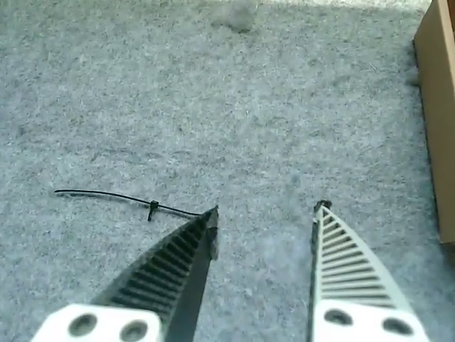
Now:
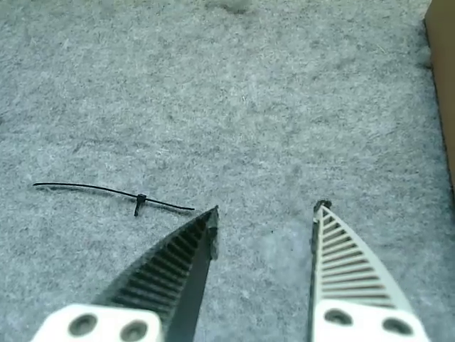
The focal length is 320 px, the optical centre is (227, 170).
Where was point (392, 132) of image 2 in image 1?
[382, 146]
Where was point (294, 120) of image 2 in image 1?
[293, 133]
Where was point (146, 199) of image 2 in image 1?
[159, 205]
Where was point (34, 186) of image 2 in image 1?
[55, 192]
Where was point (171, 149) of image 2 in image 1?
[181, 159]
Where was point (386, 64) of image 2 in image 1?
[377, 82]
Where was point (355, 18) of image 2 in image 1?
[350, 38]
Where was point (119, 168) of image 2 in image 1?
[133, 176]
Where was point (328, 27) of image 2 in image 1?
[325, 46]
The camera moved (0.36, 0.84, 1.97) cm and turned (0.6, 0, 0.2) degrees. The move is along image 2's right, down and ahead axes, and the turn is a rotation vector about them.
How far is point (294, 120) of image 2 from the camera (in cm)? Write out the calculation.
In image 1: (293, 133)
Lens distortion: small
Corrected for the turn = (293, 133) rotated by (-0.6, 0, -0.2) degrees = (293, 136)
Disparity in y = 136 − 120 = 16 px
Pixels from centre = 136 − 170 = -34 px
Depth = (focal length × move down − pixels from centre × move ahead) ÷ disparity = (320 × 0.84 − (-34) × 1.97) ÷ 16 = (268.8 − (-66.98)) ÷ 16 = 335.78 ÷ 16 = 21.0 cm
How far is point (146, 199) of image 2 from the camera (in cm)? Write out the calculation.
In image 1: (159, 205)
Lens distortion: small
Corrected for the turn = (159, 205) rotated by (-0.6, 0, -0.2) degrees = (159, 209)
Disparity in x = 159 − 146 = 13 px
Pixels from centre = 159 − 227 = -68 px
Depth = (focal length × move right − pixels from centre × move ahead) ÷ disparity = (320 × 0.36 − (-68) × 1.97) ÷ 13 = (115.2 − (-133.96)) ÷ 13 = 249.16 ÷ 13 = 19.2 cm
